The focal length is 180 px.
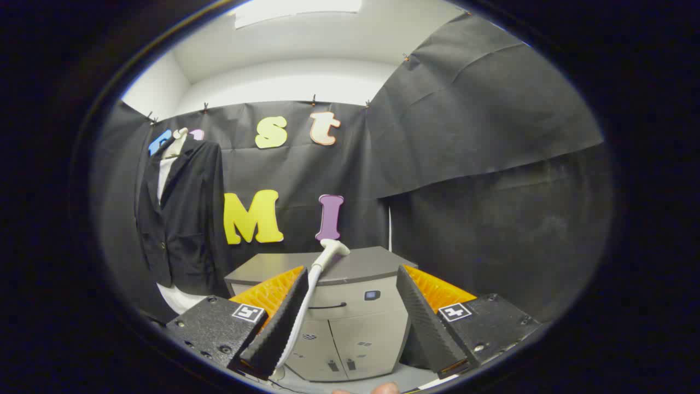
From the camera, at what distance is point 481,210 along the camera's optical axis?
423 mm

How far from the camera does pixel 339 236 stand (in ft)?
3.436

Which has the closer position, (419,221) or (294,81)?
(419,221)

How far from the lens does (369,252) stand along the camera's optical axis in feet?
2.102

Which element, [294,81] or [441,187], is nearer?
[441,187]

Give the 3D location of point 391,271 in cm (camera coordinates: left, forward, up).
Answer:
(-9.6, 42.0, -21.5)

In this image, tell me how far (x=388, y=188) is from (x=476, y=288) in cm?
65.4

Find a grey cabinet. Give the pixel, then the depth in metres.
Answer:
(372, 262), 0.511 metres

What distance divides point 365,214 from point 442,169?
2.010ft

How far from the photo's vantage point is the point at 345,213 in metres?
1.053

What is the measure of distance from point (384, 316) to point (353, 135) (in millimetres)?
1077

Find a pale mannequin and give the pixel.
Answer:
(176, 146)

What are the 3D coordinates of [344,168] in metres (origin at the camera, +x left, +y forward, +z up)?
(0.063, 1.025, 0.215)

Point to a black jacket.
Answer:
(183,219)

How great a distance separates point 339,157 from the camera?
1.035m

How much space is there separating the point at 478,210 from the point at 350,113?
3.358ft

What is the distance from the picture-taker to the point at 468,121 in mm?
377

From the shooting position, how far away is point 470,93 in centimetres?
33.4

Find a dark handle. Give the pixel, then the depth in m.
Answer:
(327,305), 0.372 m

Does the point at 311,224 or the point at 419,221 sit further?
the point at 311,224

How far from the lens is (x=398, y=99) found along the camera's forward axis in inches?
27.34
